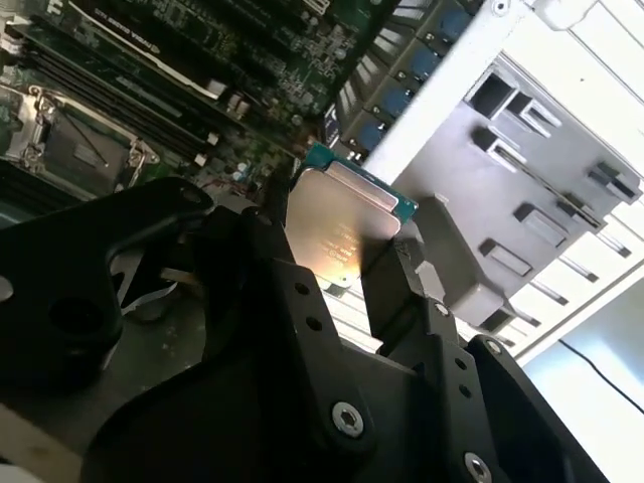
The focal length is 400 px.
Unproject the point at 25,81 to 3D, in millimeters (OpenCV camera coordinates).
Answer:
(-223, -120, 296)

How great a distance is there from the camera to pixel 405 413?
7.8cm

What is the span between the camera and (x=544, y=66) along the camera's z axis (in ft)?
1.06

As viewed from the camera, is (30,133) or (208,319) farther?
(30,133)

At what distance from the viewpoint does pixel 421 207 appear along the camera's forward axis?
372 millimetres

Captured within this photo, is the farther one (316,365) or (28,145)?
(28,145)

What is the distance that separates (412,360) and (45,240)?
0.278ft

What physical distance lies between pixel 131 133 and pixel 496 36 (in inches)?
10.88

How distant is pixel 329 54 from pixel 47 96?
0.22m

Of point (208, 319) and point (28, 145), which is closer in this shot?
point (208, 319)

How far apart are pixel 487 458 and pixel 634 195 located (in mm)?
378

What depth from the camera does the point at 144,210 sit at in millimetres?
91

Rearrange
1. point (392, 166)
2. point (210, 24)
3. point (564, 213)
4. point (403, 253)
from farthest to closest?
point (564, 213) > point (210, 24) > point (392, 166) > point (403, 253)

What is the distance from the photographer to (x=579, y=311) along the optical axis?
45.7cm

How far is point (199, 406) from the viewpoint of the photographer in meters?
0.06

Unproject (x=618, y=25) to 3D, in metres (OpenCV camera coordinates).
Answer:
(0.232, -0.168, 0.308)

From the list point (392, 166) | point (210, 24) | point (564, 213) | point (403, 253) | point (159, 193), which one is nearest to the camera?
point (159, 193)

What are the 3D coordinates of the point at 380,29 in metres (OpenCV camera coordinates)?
(0.041, -0.145, 0.271)

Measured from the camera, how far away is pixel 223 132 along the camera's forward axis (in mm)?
317

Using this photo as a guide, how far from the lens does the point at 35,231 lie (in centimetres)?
7.1

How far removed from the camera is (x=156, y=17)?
276mm

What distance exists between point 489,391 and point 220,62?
0.28m

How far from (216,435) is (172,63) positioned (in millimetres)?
224
